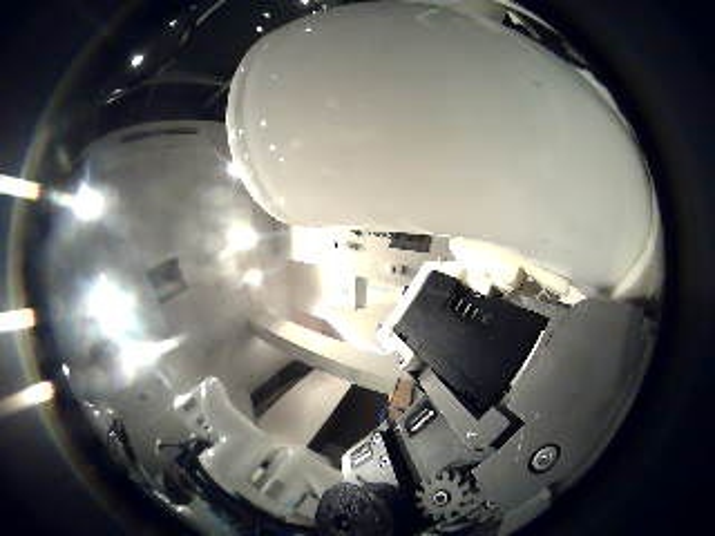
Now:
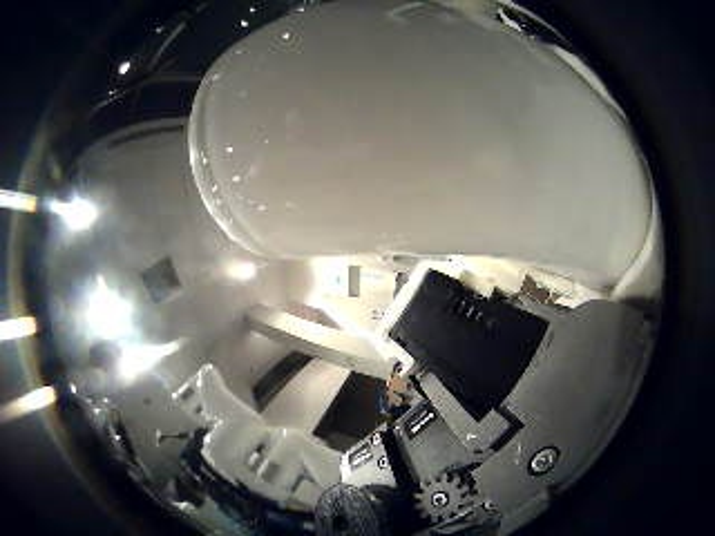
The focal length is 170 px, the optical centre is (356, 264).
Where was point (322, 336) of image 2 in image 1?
[325, 346]
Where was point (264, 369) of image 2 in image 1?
[264, 378]
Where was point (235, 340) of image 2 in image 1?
[237, 345]
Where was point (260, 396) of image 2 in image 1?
[258, 403]
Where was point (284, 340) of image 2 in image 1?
[286, 348]
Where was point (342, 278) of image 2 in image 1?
[349, 289]
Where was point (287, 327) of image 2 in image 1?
[289, 335]
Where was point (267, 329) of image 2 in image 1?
[269, 336]
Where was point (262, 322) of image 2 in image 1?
[265, 329]
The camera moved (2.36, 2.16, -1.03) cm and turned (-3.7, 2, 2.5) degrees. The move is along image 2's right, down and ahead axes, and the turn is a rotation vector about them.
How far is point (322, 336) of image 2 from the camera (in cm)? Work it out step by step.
In image 1: (325, 346)
Lens distortion: small
With the camera's turn undone = (325, 346) rotated by (3.7, -2, -2.5) degrees = (323, 335)
Shift in x = 323 − 322 = 1 px, too small to triangulate
Depth by eye ≈ 294.4 cm
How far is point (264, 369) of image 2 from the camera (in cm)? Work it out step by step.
In image 1: (264, 378)
Lens distortion: too large to triangulate
Depth by eye ≈ 366.2 cm
